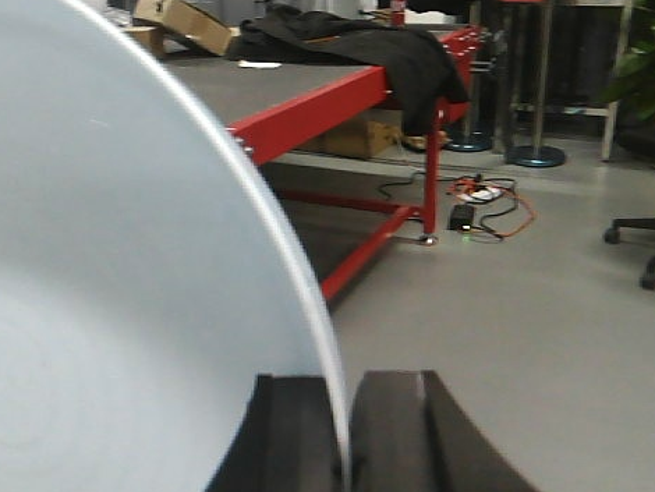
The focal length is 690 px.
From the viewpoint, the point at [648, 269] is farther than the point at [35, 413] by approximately 2.21 metres.
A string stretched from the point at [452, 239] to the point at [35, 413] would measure 2.71 metres.
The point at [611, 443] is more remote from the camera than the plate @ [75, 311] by 1.51 metres.
